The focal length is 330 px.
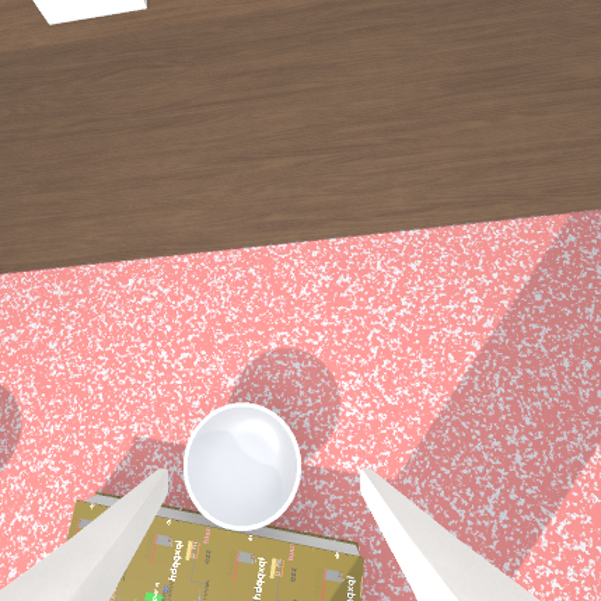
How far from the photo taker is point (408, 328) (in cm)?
27.5

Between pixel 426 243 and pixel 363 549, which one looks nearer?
pixel 363 549

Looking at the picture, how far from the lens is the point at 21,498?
0.773ft

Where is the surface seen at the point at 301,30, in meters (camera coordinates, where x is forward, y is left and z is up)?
(1.570, 0.005, 1.202)

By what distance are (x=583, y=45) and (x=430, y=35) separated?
589mm

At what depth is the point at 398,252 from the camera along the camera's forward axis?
294 mm

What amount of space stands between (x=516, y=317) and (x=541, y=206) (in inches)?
50.05

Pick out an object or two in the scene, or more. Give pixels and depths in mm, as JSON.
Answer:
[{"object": "bowl", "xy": [241, 467], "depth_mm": 239}]

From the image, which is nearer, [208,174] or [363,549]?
[363,549]

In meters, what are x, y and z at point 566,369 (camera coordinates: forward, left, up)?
(0.264, -0.199, -0.053)

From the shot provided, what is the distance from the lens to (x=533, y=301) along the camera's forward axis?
28.0cm

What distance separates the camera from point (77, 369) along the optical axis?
0.266 meters

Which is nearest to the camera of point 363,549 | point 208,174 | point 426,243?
point 363,549

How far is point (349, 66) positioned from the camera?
1.502 metres

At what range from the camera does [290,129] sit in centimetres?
141.4

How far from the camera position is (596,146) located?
4.461 ft

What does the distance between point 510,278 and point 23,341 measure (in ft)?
1.388

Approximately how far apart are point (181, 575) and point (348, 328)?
0.695 feet
